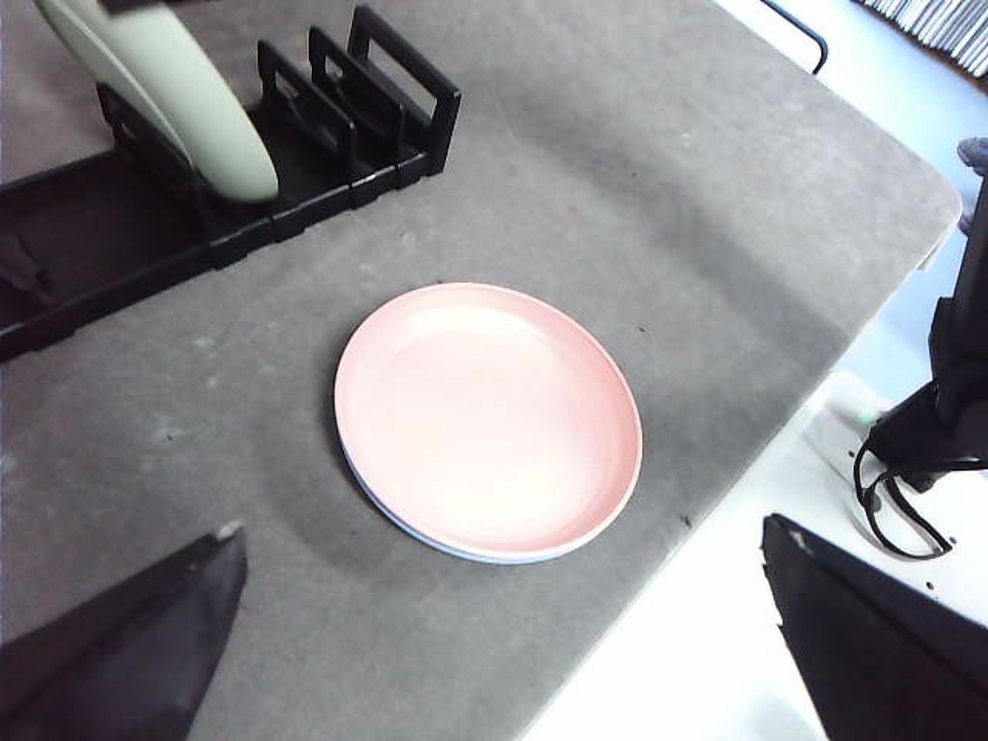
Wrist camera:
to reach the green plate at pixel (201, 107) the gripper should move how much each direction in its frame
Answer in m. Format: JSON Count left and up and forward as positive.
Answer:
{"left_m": 0.153, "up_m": 0.071, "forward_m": 0.271}
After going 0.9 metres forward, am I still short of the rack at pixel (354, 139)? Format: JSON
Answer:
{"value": false}
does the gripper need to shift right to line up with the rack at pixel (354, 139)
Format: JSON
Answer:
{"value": false}
